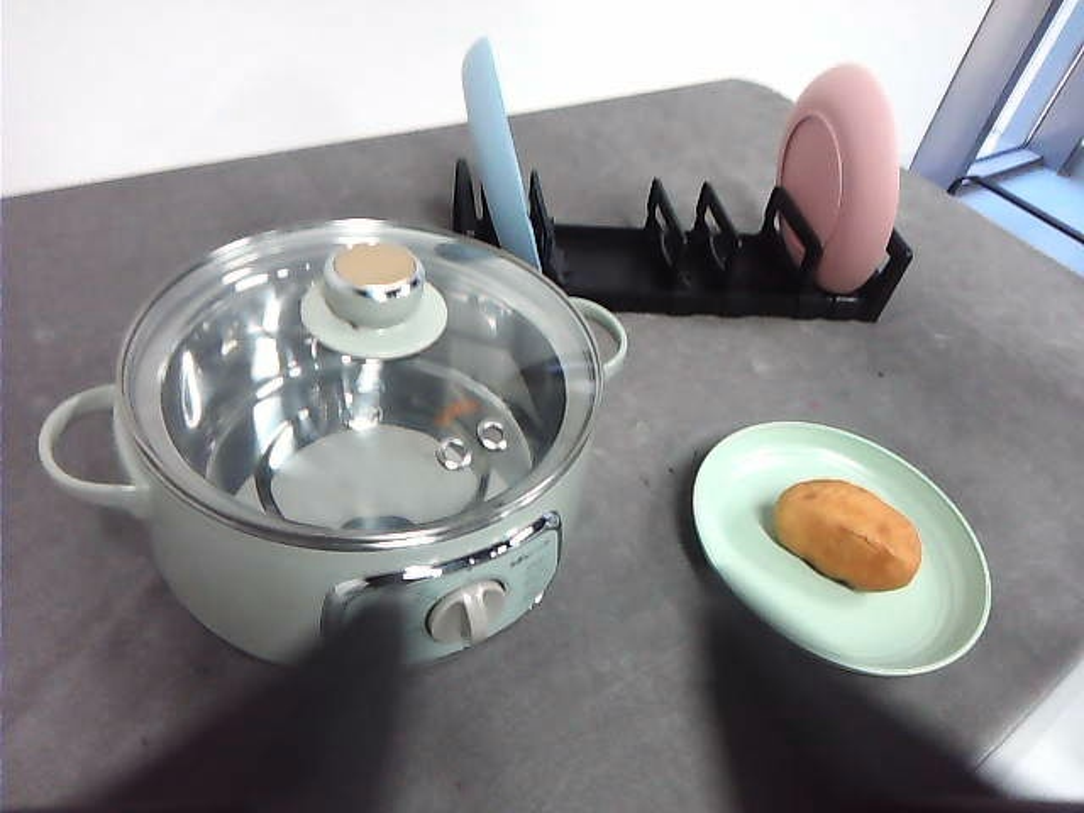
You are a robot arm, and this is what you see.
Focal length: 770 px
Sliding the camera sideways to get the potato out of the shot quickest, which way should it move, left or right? Left.
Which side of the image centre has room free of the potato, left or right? Left.
